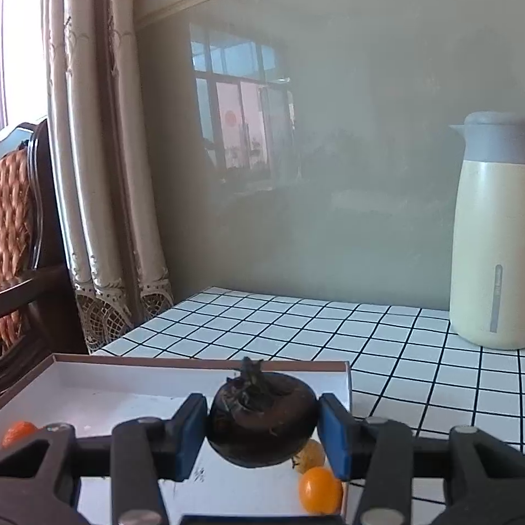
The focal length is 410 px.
I want to know how far the dark fruit located at [265, 414] is from the camera.
(A) 36 cm (B) 21 cm (C) 61 cm (D) 12 cm
D
Determine whether the dark fruit located at [265, 414] is wider than 8 cm.
(A) No (B) Yes
A
Along the viewing direction, how far away is the small orange located at [320, 489]?
(A) 24 cm (B) 46 cm (C) 13 cm (D) 7 cm
A
